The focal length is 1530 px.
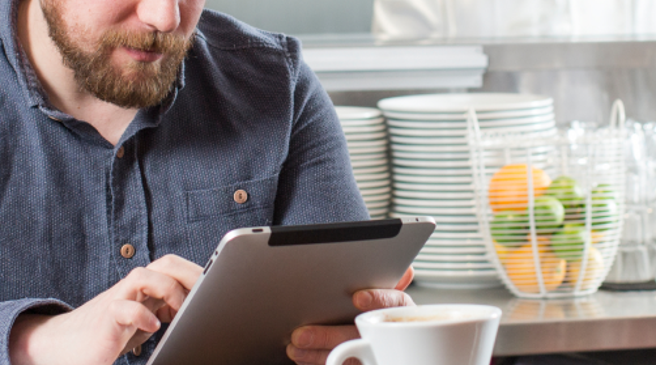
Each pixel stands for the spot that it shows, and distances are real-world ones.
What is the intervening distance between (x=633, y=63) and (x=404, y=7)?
26.5 inches

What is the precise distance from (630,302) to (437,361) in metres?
1.30

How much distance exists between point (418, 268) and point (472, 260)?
0.09 m

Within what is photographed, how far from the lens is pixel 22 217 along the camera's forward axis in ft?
5.10

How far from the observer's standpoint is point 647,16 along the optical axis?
3.51 meters

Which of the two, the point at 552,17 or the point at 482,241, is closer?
the point at 482,241

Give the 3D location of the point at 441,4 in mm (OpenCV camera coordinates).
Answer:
(245, -385, 3294)

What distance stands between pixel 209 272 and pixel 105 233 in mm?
410

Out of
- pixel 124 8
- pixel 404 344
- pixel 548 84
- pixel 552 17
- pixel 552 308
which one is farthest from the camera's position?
pixel 552 17

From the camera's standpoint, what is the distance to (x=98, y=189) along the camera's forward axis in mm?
1580

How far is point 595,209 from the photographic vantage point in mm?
2362

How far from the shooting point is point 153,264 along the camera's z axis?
1.29 metres

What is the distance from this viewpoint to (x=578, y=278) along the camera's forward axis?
2387mm

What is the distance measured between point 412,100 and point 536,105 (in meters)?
0.21

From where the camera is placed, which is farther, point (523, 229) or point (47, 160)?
point (523, 229)

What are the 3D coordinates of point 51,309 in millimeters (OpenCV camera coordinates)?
(-247, 113, 1380)

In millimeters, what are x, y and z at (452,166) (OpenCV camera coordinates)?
(200, -25, 2443)

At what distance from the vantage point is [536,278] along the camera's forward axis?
237 centimetres

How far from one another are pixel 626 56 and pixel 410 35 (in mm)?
612

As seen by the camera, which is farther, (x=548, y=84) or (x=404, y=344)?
(x=548, y=84)

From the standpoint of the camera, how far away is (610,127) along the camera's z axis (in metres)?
2.43

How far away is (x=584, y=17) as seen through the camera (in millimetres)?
3384

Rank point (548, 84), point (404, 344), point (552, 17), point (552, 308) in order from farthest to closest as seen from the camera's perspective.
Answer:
point (552, 17), point (548, 84), point (552, 308), point (404, 344)
